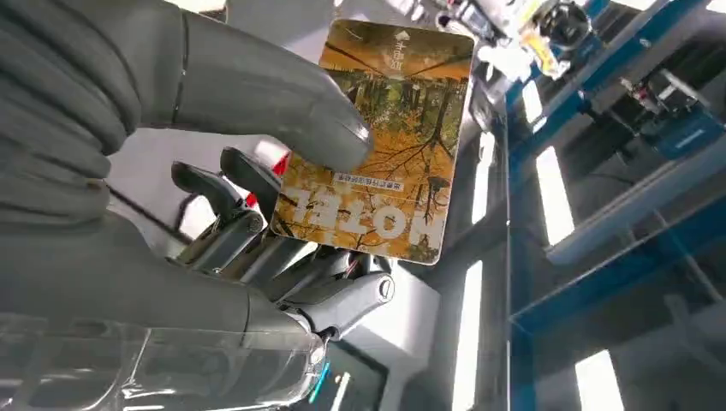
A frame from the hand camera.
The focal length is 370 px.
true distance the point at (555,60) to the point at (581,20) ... 0.25 m
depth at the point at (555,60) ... 1.85 m
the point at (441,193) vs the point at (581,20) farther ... The point at (581,20)
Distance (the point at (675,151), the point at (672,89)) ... 0.30 m
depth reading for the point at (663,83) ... 1.81 m
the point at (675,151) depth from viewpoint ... 1.81 m
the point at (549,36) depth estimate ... 1.89 m
